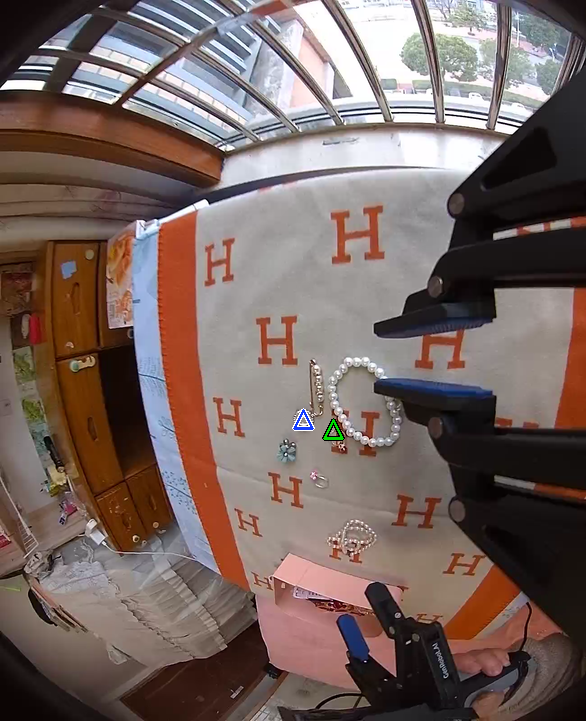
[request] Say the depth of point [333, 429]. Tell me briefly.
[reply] It's 10.0 in away.
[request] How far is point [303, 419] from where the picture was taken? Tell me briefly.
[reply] Roughly 10.4 in.
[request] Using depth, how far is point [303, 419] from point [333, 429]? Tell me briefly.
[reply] Just about 1.3 in.
